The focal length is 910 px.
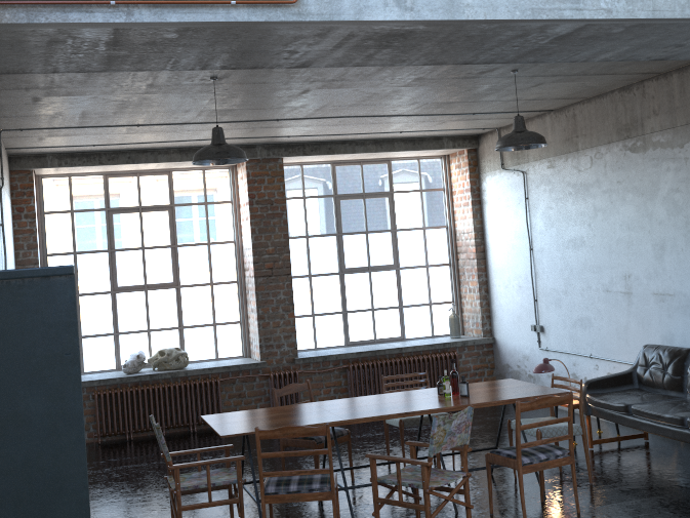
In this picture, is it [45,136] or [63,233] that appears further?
[63,233]

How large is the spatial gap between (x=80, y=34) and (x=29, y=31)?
249mm

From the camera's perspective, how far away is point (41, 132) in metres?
10.2

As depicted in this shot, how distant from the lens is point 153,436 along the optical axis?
12262 mm

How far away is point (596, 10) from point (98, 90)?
4.74m

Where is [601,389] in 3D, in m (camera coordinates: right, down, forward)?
(2.70, 1.37, 9.84)

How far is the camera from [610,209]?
10791 mm

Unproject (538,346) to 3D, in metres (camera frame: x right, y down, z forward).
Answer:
(2.64, 1.18, 12.63)

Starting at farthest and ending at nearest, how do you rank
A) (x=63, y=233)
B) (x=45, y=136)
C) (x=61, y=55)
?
(x=63, y=233)
(x=45, y=136)
(x=61, y=55)

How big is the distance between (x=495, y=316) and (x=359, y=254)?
2258mm

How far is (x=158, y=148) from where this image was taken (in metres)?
12.3

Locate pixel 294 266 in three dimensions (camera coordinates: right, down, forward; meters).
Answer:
(-0.77, 0.11, 13.85)

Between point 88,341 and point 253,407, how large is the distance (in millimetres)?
2550

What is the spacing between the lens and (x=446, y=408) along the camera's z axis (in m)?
7.82

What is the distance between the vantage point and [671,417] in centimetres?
845

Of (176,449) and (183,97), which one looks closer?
(183,97)

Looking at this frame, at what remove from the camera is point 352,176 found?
1415cm

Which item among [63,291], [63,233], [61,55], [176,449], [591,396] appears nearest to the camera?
[63,291]

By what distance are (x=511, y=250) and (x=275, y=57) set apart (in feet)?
27.8

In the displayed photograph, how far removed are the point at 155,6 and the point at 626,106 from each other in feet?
24.1

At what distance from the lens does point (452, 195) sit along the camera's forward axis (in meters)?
14.5

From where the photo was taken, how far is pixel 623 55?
20.0ft

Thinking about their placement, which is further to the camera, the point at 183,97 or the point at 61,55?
the point at 183,97
